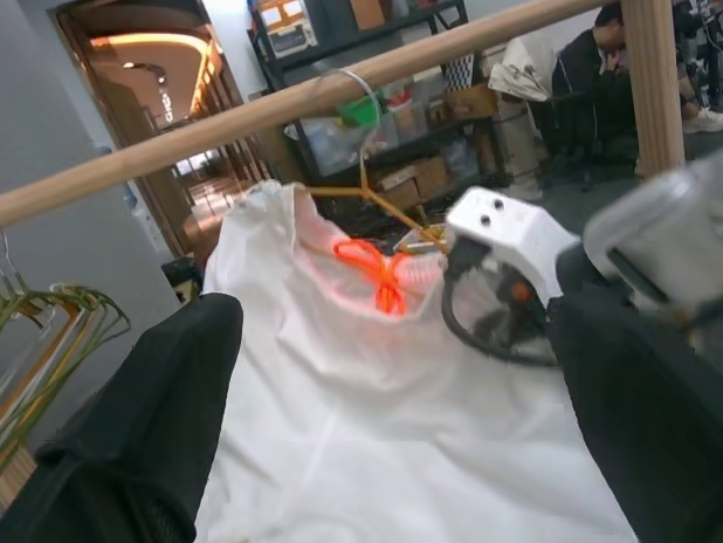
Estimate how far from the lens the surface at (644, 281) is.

approx. 0.230 m

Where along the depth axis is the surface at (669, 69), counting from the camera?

approx. 0.446 m

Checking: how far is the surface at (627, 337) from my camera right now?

approx. 0.075 m

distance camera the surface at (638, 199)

approx. 0.223 m

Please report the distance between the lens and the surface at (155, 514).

approx. 0.066 m

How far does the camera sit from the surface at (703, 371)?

approx. 0.066 m

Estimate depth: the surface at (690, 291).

approx. 0.219 m

